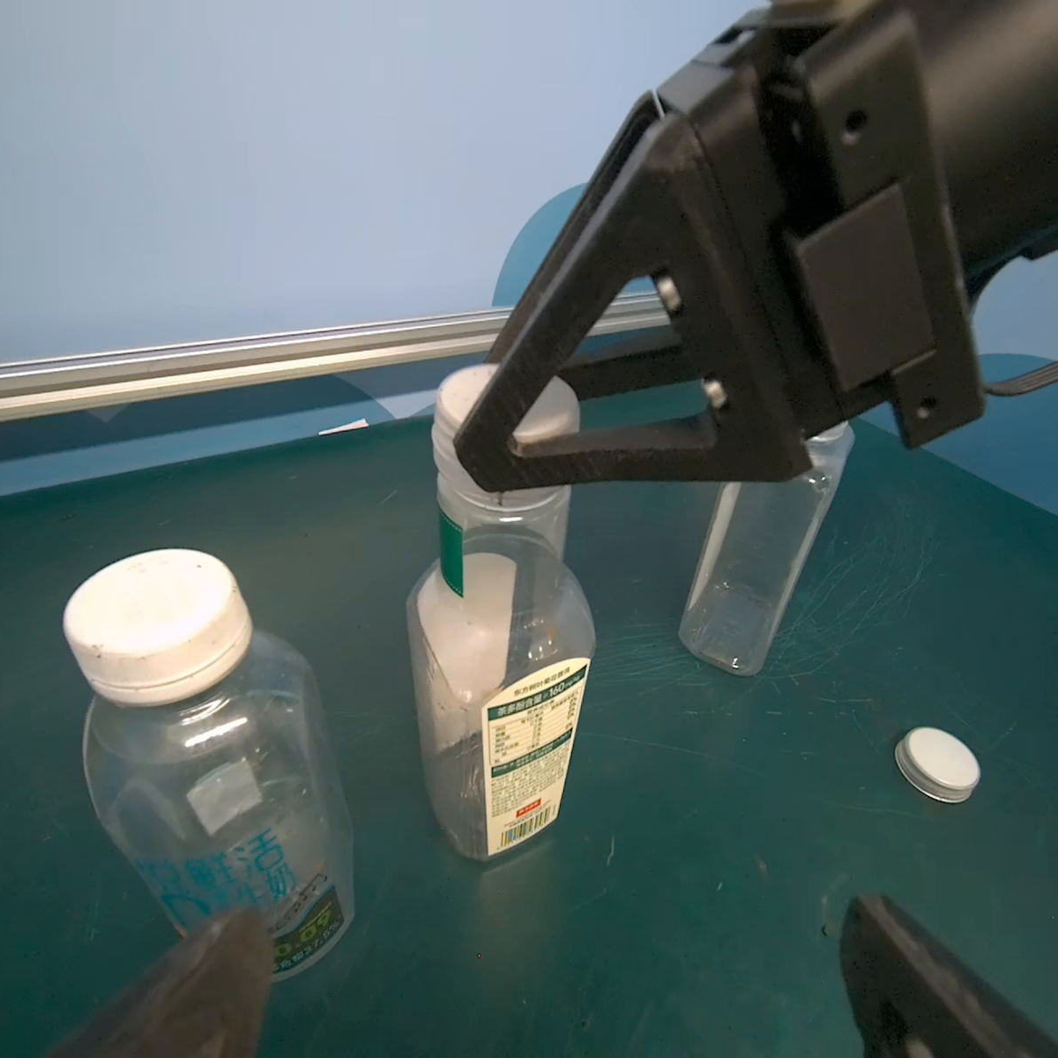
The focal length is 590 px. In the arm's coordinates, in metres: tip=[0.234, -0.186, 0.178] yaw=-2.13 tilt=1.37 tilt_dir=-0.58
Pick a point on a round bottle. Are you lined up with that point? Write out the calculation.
Round bottle: pixel (216, 786)
Going straight down, the gripper lands: below the picture
Offset right in the picture ≈ -0.082 m
Offset up in the picture ≈ 0.043 m
Picture right, in the arm's axes = (cos(yaw), sin(yaw)) = (cos(-2.13), sin(-2.13)) = (-0.531, -0.848)
Picture up, in the arm's axes = (-sin(yaw), cos(yaw)) = (0.848, -0.531)
Move = offset right × picture right + offset up × picture up = -0.082 × (-0.531, -0.848) + 0.043 × (0.848, -0.531) = (0.080, 0.047) m
New position = tip + move = (0.234, -0.186) + (0.080, 0.047) = (0.314, -0.139) m
Distance to move = √(0.080² + 0.047²) = 0.093 m
Lined up (within 0.02 m)? 0.093 ≥ 0.02, so no
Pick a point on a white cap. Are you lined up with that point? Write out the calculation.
White cap: pixel (159, 623)
Going straight down, the gripper lands: below the picture
Offset right in the picture ≈ -0.090 m
Offset up in the picture ≈ 0.056 m
Picture right, in the arm's axes = (cos(yaw), sin(yaw)) = (cos(-2.13), sin(-2.13)) = (-0.531, -0.848)
Picture up, in the arm's axes = (-sin(yaw), cos(yaw)) = (0.848, -0.531)
Move = offset right × picture right + offset up × picture up = -0.090 × (-0.531, -0.848) + 0.056 × (0.848, -0.531) = (0.095, 0.047) m
New position = tip + move = (0.234, -0.186) + (0.095, 0.047) = (0.329, -0.139) m
Distance to move = √(0.095² + 0.047²) = 0.106 m
Lined up (within 0.02 m)? 0.106 ≥ 0.02, so no
